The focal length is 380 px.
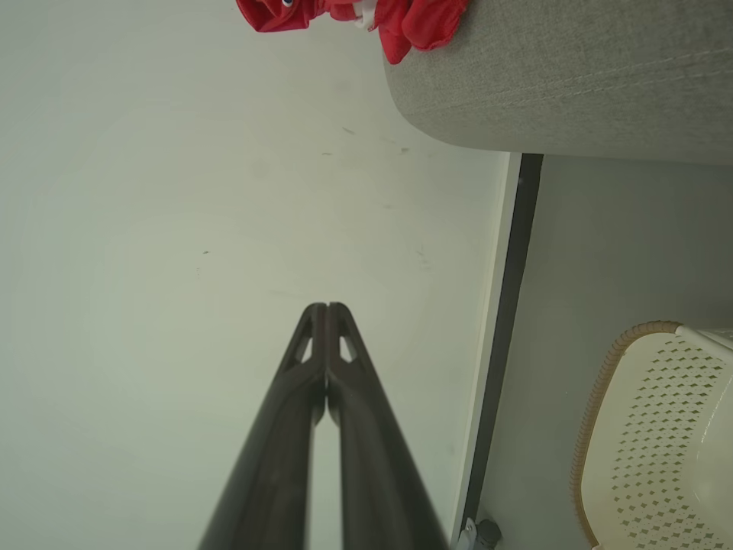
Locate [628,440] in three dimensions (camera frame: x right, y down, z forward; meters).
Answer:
(0.312, 0.196, 0.431)

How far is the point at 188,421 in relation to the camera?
718 mm

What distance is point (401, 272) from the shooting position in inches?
26.91

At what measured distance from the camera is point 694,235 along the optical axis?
0.429m

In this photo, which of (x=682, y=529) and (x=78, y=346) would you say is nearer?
(x=682, y=529)

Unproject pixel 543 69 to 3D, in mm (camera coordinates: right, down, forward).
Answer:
(92, -107, 203)

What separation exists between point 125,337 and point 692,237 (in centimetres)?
84.2

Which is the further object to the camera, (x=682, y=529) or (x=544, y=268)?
(x=544, y=268)

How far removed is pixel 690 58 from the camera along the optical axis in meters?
0.138

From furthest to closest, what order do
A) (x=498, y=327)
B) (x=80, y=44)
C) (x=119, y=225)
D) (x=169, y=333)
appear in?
(x=498, y=327)
(x=169, y=333)
(x=119, y=225)
(x=80, y=44)

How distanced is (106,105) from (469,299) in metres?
0.674

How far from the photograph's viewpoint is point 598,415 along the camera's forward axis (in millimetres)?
417

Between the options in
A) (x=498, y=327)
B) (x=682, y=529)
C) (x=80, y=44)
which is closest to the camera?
(x=682, y=529)

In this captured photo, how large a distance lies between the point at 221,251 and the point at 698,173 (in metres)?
0.641

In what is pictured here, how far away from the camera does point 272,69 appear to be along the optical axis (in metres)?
0.531

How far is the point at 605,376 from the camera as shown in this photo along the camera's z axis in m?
0.397

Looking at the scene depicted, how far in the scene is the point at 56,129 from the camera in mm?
494

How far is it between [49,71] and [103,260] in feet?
0.893

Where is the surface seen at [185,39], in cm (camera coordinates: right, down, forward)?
(-24.3, -31.8, 49.6)

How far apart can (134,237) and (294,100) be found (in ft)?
1.086

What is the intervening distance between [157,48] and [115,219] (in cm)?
25.3

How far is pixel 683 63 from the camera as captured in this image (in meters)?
0.141

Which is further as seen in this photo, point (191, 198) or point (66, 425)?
point (66, 425)
